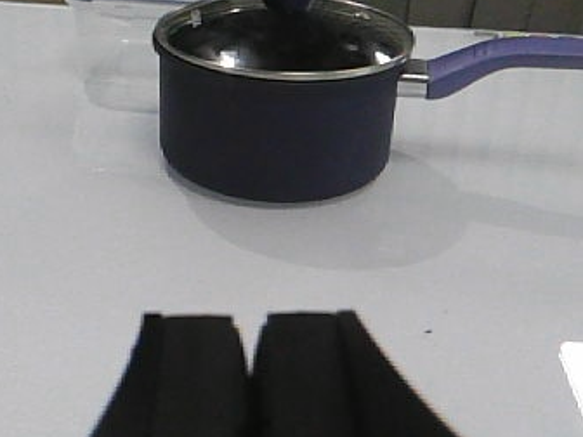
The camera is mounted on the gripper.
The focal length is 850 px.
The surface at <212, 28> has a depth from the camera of 56 cm.
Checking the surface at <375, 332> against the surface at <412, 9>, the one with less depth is the surface at <375, 332>.
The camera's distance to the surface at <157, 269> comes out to 47 cm.
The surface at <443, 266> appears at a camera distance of 50 cm.
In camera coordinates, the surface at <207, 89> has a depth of 51 cm.
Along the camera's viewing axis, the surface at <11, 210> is 51 cm out.
